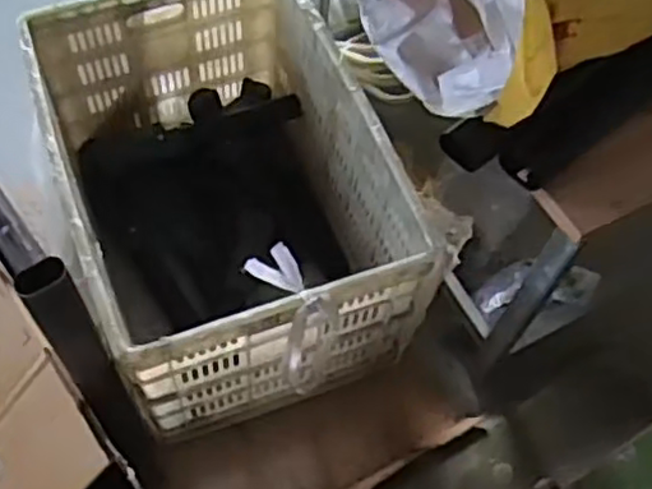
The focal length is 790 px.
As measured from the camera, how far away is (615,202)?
804 millimetres

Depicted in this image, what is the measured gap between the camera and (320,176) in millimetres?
1538

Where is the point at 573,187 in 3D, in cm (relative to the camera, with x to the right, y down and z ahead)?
(23.2, -5.4, 78.1)

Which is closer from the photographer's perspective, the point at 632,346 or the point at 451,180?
the point at 632,346

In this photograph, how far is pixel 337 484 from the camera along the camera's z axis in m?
1.349

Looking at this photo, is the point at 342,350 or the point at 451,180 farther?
the point at 451,180

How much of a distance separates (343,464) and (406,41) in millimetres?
834

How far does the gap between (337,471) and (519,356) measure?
1.237 ft

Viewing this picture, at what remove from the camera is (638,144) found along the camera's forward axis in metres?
0.821

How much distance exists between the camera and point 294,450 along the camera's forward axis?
1.398 m

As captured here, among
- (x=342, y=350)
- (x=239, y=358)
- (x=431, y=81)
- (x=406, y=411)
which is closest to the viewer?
(x=431, y=81)

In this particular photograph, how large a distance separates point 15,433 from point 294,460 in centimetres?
59.4

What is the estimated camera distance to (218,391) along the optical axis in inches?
49.62

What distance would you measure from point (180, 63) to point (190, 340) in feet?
2.264

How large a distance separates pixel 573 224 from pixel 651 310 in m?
0.581

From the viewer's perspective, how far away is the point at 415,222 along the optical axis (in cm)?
114.6

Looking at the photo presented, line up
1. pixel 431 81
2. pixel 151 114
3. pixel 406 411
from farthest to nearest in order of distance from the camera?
pixel 151 114 → pixel 406 411 → pixel 431 81

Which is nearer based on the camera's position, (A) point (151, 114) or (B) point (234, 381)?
(B) point (234, 381)

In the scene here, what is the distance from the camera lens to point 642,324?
1278 mm

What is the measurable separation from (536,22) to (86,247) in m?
0.695

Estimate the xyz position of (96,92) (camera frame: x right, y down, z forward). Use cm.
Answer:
(-44.6, -29.5, 150.7)

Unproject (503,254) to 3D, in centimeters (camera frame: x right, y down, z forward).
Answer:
(32.6, 2.0, 151.8)

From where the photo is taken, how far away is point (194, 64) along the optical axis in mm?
1561
